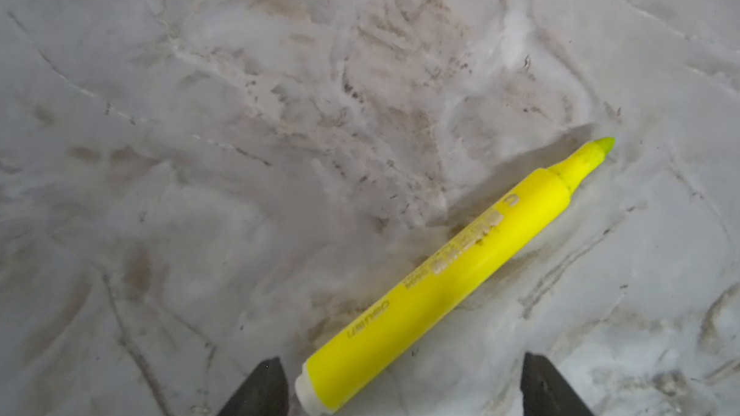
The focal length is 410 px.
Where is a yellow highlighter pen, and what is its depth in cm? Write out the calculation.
Position in the image: (351, 359)
Edge pixels: (301, 403), (602, 138)
Size in pixels = sqrt((602 - 301)**2 + (403 - 138)**2) = 401 px
Real size ~ 12.1 cm
Depth = focal length * real size / size in pixels = 410 * 12.1 / 401 = 12.4 cm
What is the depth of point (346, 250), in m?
0.14
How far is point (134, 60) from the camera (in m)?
0.14
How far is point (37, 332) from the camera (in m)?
0.12
